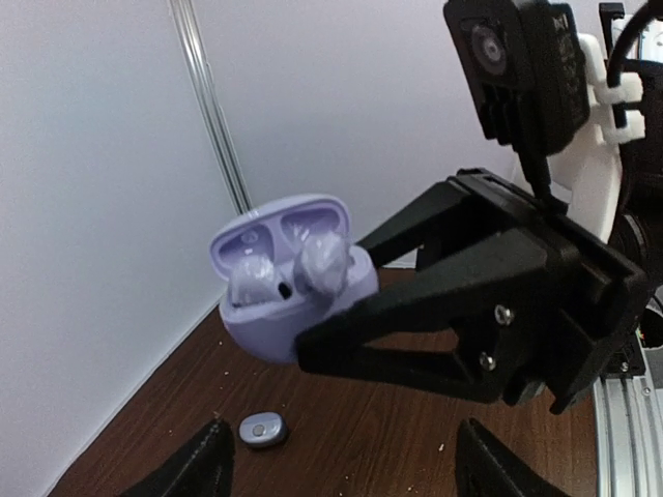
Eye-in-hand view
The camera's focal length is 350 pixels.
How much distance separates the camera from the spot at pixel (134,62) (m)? I'd estimate 0.535 m.
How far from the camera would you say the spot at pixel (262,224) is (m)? The depth is 0.104 m.
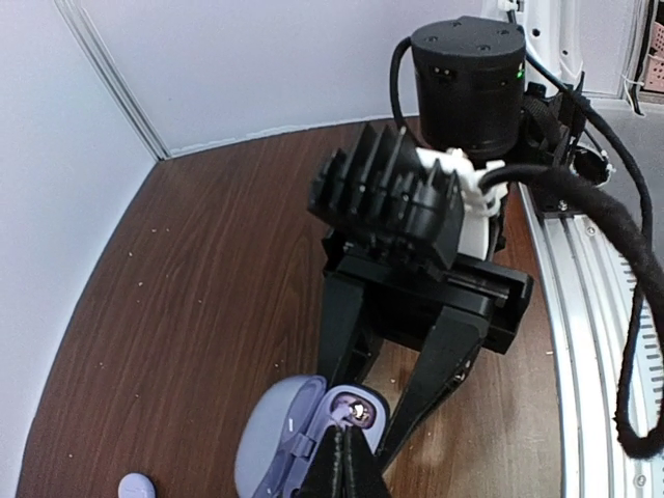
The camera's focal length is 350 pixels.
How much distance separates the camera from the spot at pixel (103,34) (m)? I'd estimate 0.502 m.
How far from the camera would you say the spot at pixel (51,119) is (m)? The depth is 0.455 m.
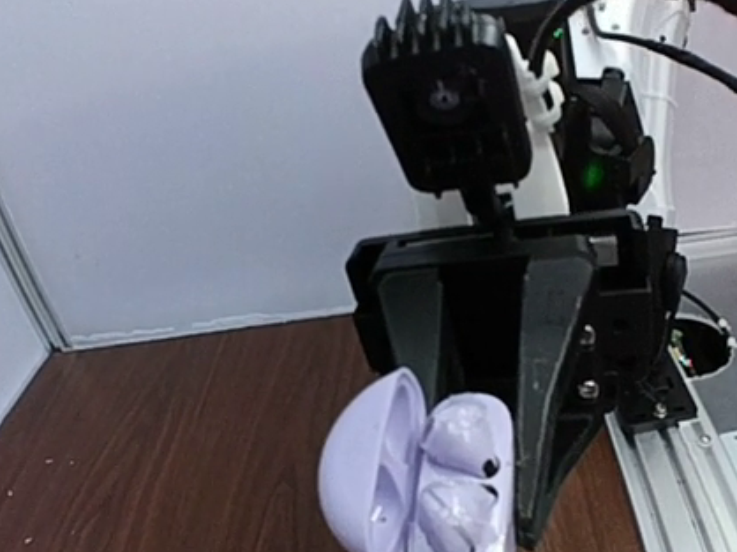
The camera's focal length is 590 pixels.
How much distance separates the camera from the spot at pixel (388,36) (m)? I'd estimate 0.130 m.
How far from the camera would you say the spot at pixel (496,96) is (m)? The depth is 0.134 m.
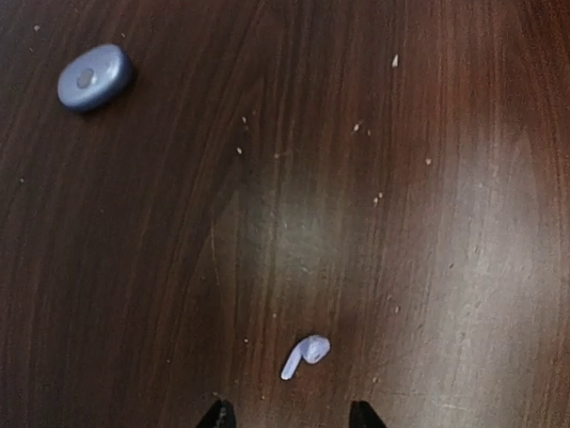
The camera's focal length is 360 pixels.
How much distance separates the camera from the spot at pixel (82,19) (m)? I'd estimate 0.279 m.
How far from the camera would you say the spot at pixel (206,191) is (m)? The depth is 0.223 m.
